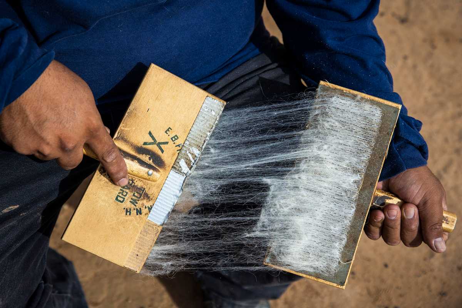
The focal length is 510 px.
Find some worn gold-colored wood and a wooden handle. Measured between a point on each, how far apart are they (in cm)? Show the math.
Worn gold-colored wood: pixel (143, 153), depth ≈ 56.0 cm
Wooden handle: pixel (394, 199), depth ≈ 58.4 cm
Difference across the image ≈ 29.0 cm
Depth difference = 58.4 - 56.0 = 2.4 cm
Total distance = √(difference across the image² + depth difference²) = √(29.0² + 2.4²) = 29.1 cm
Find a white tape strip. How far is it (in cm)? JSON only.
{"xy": [166, 198], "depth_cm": 57.4}
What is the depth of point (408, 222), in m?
0.593
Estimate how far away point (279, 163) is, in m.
0.613
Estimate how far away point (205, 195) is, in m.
0.628
